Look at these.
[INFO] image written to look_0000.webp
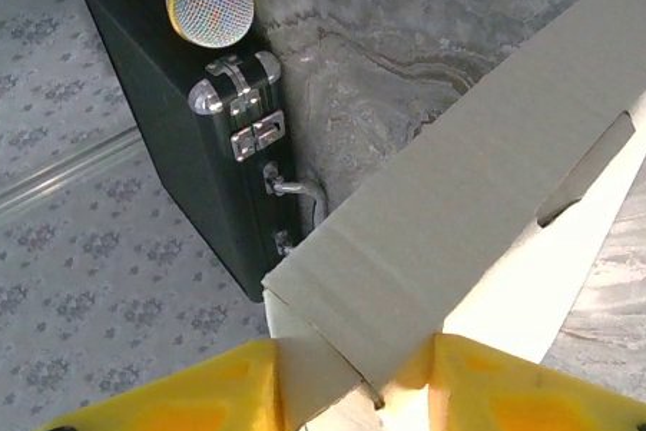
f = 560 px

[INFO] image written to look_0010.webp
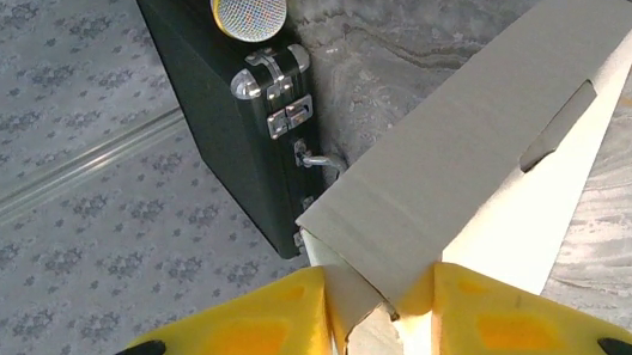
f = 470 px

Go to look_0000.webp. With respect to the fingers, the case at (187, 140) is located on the left.
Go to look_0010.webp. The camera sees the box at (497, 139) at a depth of 113 mm.
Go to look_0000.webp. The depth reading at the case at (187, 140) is 409 mm.
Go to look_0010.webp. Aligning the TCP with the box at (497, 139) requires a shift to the right.
